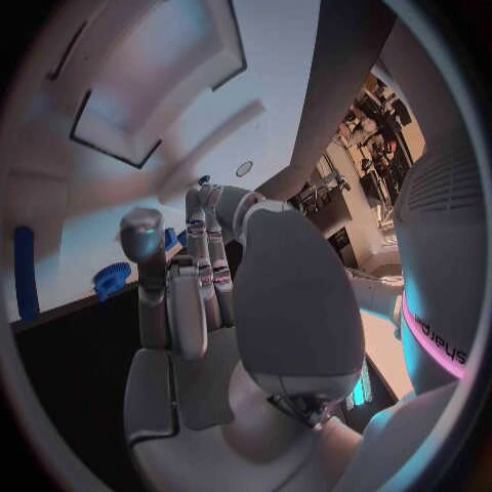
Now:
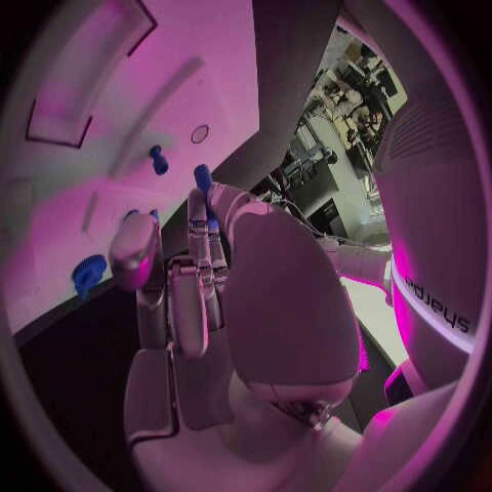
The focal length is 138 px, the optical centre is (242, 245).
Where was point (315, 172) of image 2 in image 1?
[329, 199]
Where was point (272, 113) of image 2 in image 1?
[303, 151]
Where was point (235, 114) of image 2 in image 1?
[275, 152]
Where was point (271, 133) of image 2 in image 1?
[298, 167]
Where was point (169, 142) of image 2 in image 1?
[218, 174]
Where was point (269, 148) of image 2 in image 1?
[293, 179]
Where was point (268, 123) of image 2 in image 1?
[298, 158]
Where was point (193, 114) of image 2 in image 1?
[243, 151]
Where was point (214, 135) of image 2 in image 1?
[254, 170]
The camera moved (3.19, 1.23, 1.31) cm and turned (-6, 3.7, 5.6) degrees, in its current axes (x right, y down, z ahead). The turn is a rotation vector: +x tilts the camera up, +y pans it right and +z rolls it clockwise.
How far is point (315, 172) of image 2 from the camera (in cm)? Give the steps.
Same point in image 1: (329, 199)
Lens distortion: too large to triangulate
Estimated depth ≈ 131.7 cm
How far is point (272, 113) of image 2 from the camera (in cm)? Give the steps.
Same point in image 1: (303, 151)
Lens distortion: too large to triangulate
Estimated depth ≈ 19.4 cm
